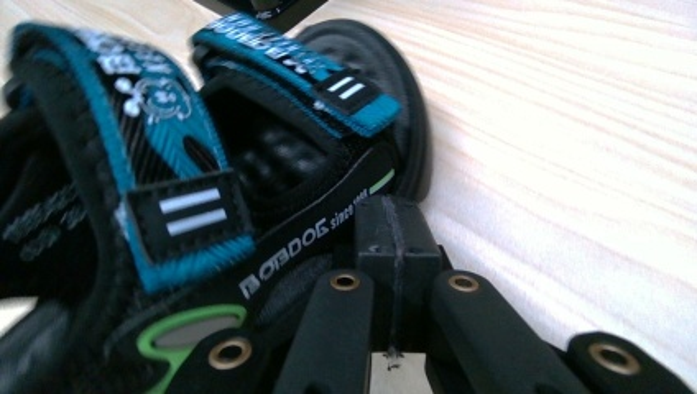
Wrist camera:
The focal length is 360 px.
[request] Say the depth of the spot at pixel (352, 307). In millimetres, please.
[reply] 61 millimetres
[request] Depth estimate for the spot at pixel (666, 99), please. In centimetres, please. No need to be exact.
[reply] 15 centimetres
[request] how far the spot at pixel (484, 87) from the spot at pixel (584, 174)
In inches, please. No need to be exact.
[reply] 2 inches
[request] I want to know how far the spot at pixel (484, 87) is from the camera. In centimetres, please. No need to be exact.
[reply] 16 centimetres
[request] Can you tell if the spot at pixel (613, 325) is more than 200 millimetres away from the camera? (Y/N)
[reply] N
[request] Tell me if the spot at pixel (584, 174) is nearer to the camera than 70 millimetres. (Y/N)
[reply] N
